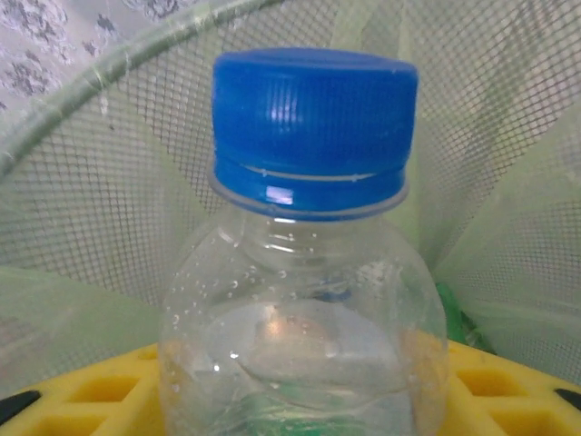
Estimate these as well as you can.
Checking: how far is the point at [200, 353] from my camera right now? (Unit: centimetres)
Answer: About 6.8 cm from the camera.
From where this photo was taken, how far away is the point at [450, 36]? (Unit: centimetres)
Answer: Looks like 13.6 cm.
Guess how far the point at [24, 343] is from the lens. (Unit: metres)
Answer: Estimated at 0.115 m.
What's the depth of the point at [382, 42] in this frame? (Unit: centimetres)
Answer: It's about 14.2 cm away.
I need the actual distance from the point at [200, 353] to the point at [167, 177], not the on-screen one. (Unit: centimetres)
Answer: ~10.5 cm
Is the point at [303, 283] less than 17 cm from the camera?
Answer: yes
